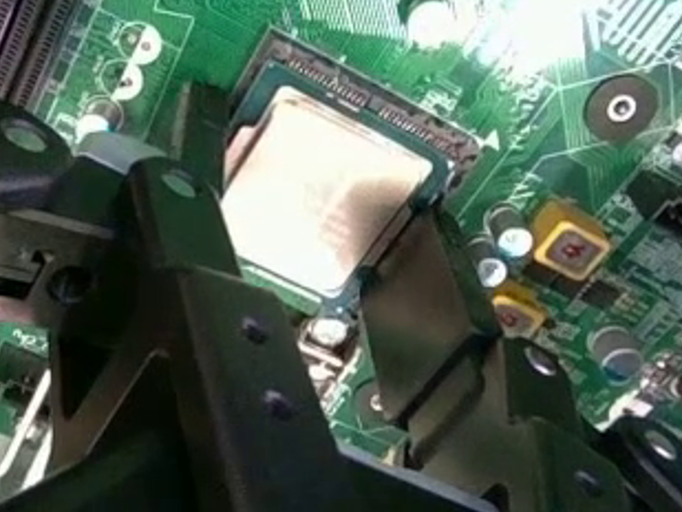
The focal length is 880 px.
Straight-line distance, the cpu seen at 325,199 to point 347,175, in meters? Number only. 0.006
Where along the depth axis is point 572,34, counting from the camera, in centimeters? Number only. 14.7
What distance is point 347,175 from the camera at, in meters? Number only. 0.151
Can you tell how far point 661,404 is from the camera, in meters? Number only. 0.190
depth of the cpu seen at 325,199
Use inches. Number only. 6.0
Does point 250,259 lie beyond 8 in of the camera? No.
